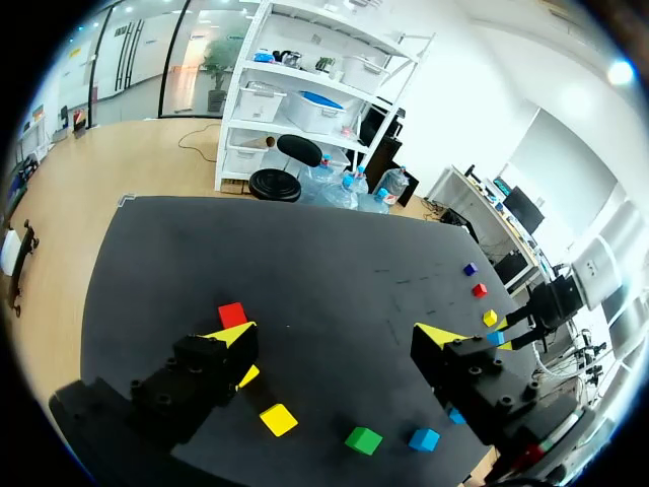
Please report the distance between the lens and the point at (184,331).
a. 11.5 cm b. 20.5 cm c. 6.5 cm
b
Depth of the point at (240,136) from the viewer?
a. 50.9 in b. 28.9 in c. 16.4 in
a
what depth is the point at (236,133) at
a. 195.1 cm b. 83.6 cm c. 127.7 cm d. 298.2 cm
c
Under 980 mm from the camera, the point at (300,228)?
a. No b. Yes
b
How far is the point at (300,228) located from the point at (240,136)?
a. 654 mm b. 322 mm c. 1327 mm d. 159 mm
c
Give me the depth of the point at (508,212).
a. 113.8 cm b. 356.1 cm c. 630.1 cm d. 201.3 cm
d
